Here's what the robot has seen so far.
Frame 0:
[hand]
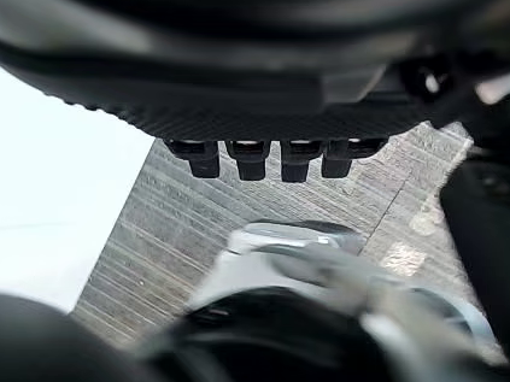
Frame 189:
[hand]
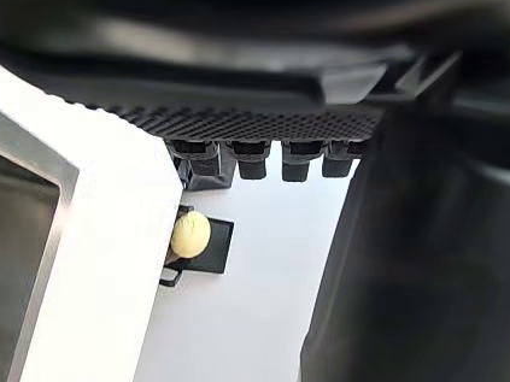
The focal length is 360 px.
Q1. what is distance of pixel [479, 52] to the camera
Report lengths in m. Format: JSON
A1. {"value_m": 0.05}

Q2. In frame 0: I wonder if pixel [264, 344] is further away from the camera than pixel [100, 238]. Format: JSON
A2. {"value": false}

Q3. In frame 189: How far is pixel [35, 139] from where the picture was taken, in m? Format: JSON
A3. {"value_m": 0.28}

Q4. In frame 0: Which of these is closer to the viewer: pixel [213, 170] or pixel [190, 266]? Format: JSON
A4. {"value": "pixel [213, 170]"}

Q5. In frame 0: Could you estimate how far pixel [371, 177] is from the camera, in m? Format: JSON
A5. {"value_m": 0.59}

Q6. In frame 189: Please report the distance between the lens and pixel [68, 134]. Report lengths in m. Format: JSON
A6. {"value_m": 0.33}

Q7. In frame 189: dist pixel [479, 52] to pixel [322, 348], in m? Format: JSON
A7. {"value_m": 0.05}

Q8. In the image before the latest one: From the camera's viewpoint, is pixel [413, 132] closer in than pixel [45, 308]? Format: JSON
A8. {"value": false}

